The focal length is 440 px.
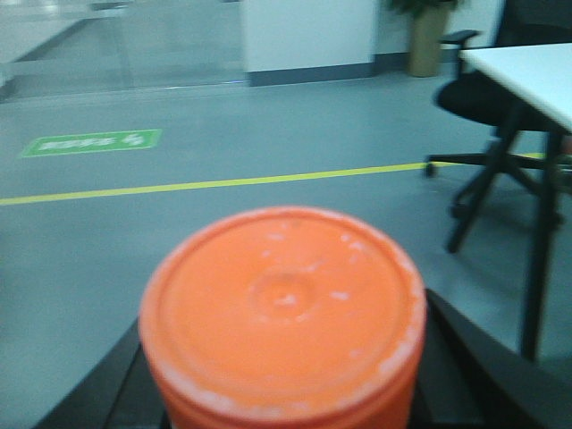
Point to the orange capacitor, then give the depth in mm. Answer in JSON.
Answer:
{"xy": [282, 308], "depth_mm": 76}

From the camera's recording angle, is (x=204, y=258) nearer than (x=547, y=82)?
Yes

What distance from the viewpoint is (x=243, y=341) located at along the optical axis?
0.072 meters

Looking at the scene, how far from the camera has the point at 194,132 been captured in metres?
2.724

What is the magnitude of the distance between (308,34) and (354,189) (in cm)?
180.4

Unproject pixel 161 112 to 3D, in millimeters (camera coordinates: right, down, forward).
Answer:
(-851, -606, 3059)

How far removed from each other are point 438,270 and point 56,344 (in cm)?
127.4

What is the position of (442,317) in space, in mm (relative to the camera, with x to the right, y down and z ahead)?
(33, 25, 92)

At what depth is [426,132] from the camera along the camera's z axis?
2.584 metres

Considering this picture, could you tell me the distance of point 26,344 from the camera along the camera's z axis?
136.9 centimetres

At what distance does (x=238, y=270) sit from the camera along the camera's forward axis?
8.2cm

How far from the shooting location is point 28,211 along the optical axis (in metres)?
2.019

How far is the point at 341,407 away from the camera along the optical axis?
0.206 feet

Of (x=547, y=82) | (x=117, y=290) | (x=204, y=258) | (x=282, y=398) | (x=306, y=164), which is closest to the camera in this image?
(x=282, y=398)

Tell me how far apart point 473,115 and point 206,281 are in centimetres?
182.3

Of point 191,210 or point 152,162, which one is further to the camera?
point 152,162

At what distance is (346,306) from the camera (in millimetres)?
76

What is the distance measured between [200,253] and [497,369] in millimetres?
56
